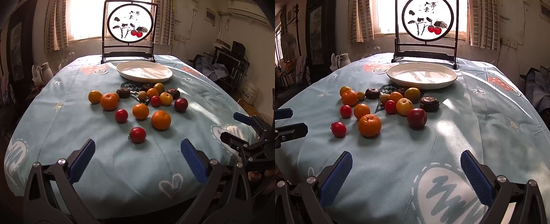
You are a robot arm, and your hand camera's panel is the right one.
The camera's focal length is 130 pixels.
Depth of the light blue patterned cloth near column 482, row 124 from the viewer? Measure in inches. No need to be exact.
Approx. 10 inches
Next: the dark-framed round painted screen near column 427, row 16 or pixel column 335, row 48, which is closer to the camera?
The dark-framed round painted screen near column 427, row 16
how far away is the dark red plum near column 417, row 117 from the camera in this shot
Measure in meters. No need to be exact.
Approx. 0.24 meters
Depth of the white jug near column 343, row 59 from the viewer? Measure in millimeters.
Approx. 1070 millimeters
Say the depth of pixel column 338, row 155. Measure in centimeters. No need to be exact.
Approx. 18 centimeters
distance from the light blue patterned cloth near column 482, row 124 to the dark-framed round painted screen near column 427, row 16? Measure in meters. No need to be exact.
Approx. 0.64 meters
